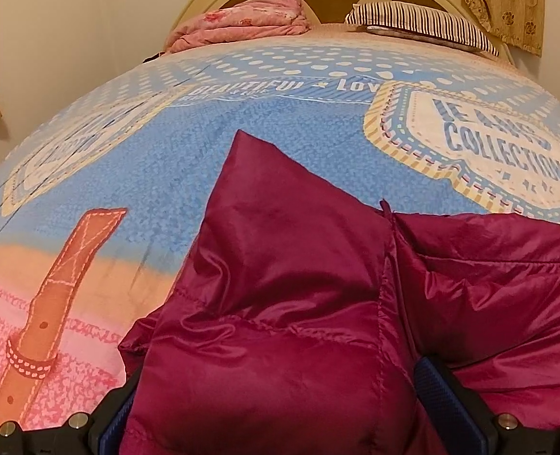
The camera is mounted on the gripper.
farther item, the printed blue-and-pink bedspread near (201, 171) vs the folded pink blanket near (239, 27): the folded pink blanket
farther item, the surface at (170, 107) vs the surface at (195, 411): the surface at (170, 107)
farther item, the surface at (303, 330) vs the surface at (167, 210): the surface at (167, 210)
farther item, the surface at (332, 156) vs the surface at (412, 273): the surface at (332, 156)
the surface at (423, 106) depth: 30.3 centimeters
